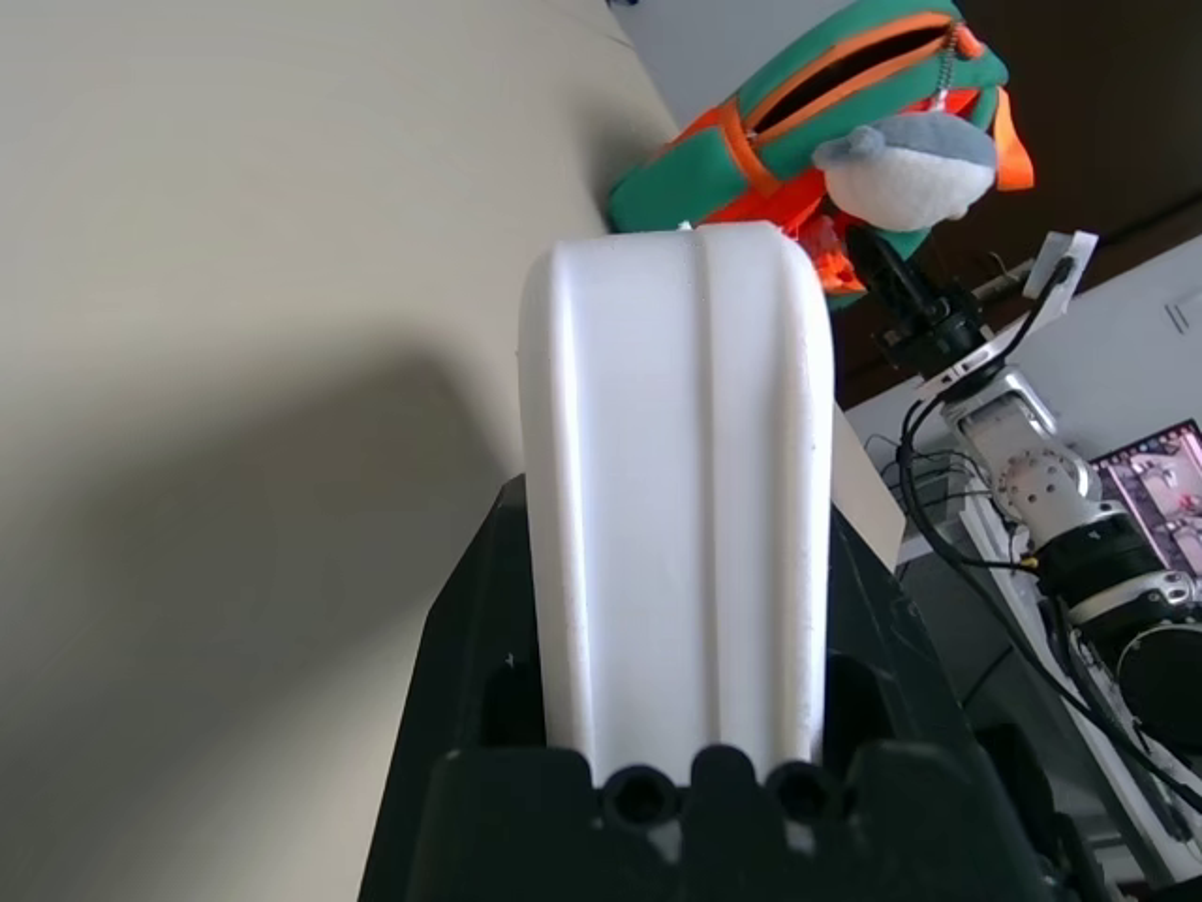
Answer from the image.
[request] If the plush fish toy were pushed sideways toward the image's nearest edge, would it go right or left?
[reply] Right.
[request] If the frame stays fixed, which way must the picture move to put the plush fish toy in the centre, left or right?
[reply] Left.
